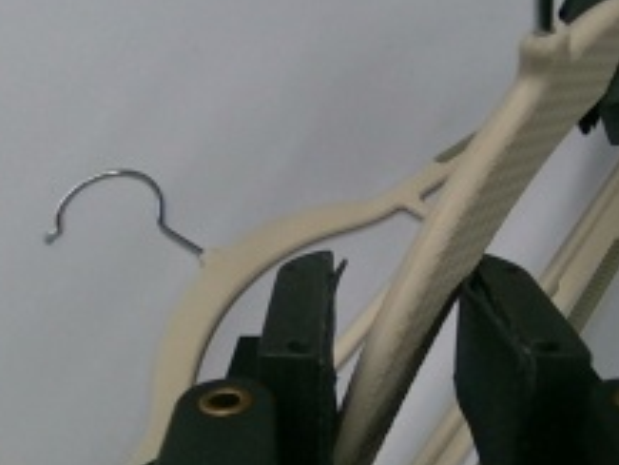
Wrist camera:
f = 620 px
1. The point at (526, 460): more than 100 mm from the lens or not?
nope
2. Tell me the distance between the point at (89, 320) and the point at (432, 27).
237 mm
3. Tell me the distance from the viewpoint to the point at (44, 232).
277 mm
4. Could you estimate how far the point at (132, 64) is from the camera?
344 mm
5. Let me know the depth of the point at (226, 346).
237 mm
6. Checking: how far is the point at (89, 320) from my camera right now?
248 mm
